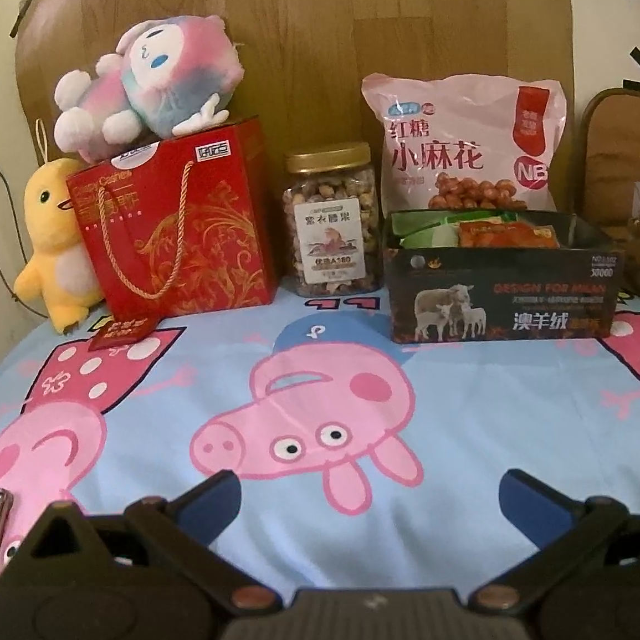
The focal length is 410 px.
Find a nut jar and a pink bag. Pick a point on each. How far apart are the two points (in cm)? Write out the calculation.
Nut jar: at (333, 219), depth ≈ 37.4 cm
Pink bag: at (468, 144), depth ≈ 37.4 cm
Difference across the image ≈ 16.5 cm
Depth difference = 37.4 - 37.4 = 0.0 cm
Distance = √(difference across the image² + depth difference²) = √(16.5² + 0.0²) = 16.5 cm
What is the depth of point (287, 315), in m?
0.402
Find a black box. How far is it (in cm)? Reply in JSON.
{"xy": [501, 296], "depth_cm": 31.3}
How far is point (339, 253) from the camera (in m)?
0.396
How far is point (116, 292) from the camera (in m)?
0.401
